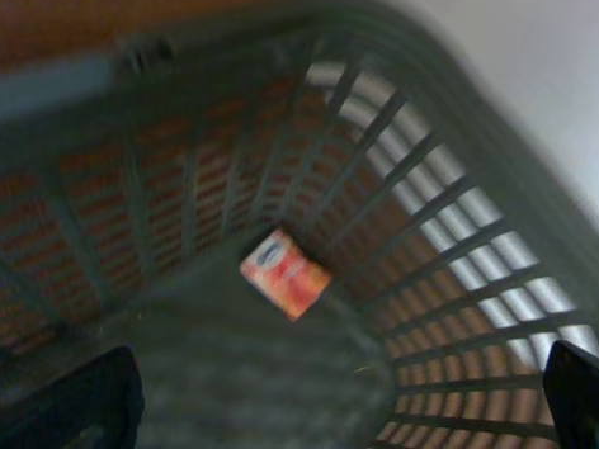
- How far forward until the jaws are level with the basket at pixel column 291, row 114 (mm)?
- Around 212mm to go.
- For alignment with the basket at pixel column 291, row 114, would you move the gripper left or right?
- Left.
